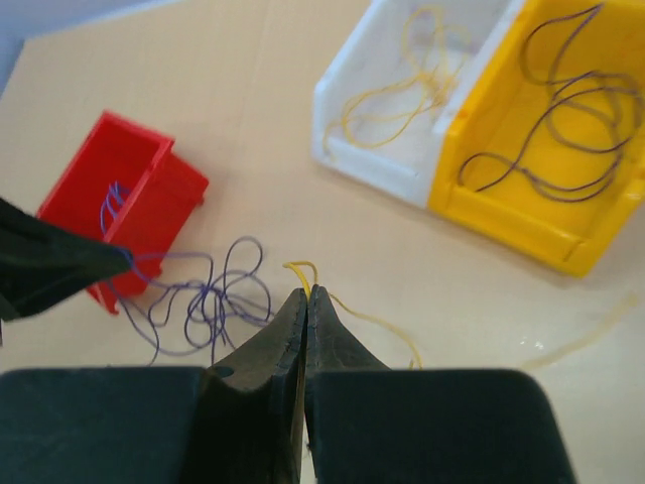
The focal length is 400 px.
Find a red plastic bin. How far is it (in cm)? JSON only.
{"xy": [122, 151], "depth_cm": 44.7}
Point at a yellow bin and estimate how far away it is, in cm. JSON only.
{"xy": [556, 202], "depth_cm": 30.9}
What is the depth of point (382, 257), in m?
0.346
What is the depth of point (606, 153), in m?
0.307
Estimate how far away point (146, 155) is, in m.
0.472
